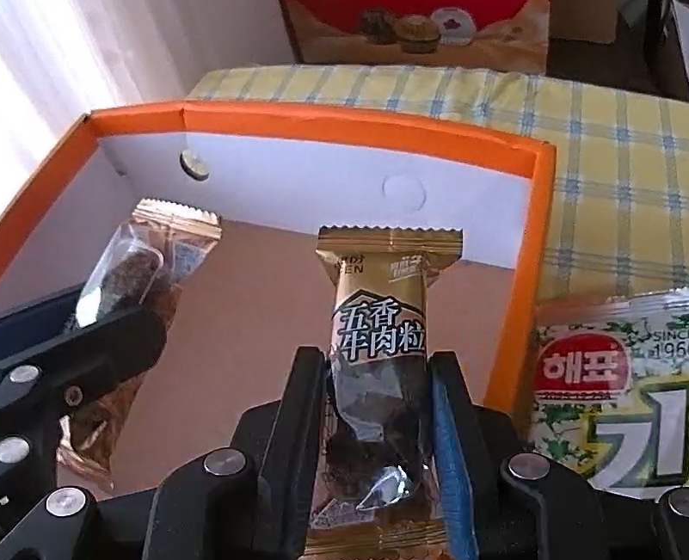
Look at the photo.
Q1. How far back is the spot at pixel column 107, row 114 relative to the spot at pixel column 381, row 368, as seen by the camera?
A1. 148mm.

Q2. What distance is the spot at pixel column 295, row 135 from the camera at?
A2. 230mm.

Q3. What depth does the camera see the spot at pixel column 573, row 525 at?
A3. 66mm.

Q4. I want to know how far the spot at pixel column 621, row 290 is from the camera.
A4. 222mm.

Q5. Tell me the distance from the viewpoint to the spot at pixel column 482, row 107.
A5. 300mm.

